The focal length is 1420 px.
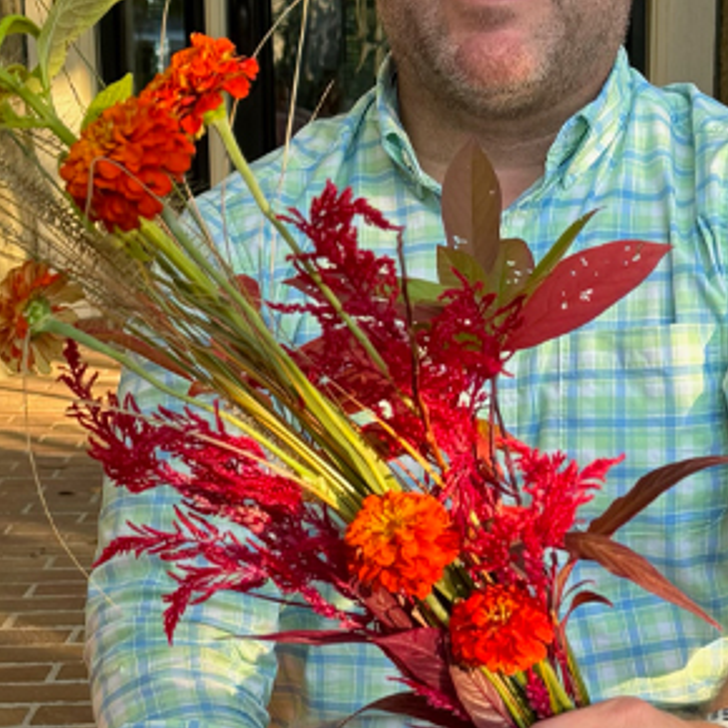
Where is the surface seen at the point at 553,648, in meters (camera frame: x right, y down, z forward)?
(0.12, 0.19, 0.93)

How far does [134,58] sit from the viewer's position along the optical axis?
6400 mm

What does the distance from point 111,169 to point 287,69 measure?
18.9 feet

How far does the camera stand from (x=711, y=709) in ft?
3.48

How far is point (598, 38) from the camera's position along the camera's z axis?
1.53 metres

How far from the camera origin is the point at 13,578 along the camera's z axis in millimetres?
3136

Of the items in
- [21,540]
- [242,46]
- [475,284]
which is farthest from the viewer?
[242,46]

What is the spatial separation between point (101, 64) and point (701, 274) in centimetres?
531

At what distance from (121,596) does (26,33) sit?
2.06 ft

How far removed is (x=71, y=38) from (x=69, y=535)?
2.70 m

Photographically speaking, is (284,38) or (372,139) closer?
(372,139)

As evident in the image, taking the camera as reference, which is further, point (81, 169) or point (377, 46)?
point (377, 46)

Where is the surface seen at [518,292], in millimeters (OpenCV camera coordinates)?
(89, -41, 812)

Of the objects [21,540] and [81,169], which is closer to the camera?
[81,169]

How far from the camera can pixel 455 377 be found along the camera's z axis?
0.83 metres

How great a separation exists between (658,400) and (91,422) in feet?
2.17

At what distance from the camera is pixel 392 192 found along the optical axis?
1594mm

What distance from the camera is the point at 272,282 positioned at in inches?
54.1

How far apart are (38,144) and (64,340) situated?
5.0 inches

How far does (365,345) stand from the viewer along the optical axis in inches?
33.6

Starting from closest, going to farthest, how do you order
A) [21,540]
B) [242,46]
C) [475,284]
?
[475,284], [21,540], [242,46]

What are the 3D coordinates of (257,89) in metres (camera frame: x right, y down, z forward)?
(-0.48, -1.26, 6.53)

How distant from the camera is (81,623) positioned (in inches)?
110
